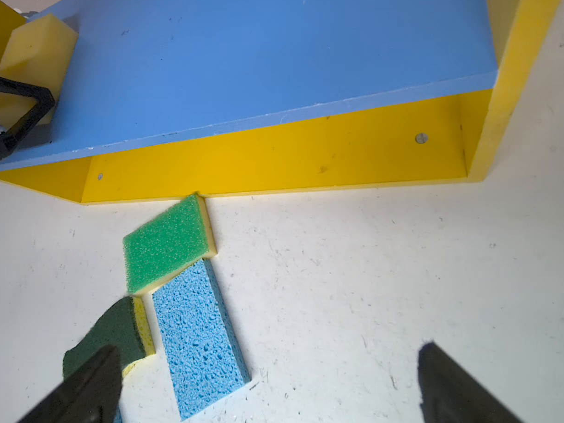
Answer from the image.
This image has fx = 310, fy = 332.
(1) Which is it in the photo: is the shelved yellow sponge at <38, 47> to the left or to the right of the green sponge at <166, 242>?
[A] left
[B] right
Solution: [A]
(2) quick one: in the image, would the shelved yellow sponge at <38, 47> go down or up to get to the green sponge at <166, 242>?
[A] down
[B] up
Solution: [A]
